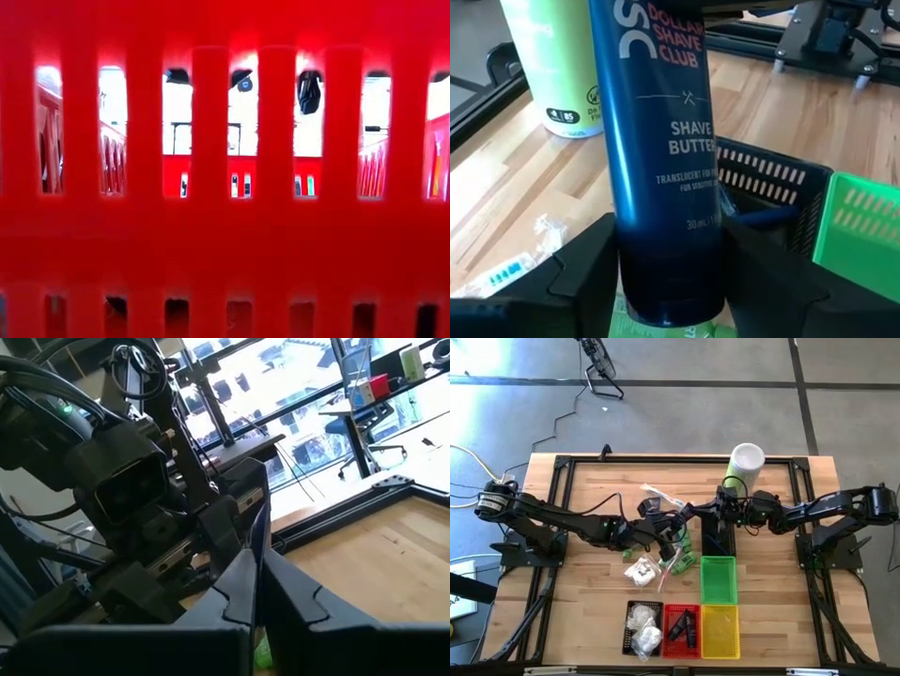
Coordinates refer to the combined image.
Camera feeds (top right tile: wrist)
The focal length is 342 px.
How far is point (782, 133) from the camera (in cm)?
39.9
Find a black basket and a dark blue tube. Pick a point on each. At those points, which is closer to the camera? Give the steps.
Black basket: pixel (767, 179), depth ≈ 31.7 cm
Dark blue tube: pixel (655, 142), depth ≈ 8.5 cm
Depths: 8.5 < 31.7
Closer to the camera: dark blue tube
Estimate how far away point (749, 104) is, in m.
0.44
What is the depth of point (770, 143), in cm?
38.8
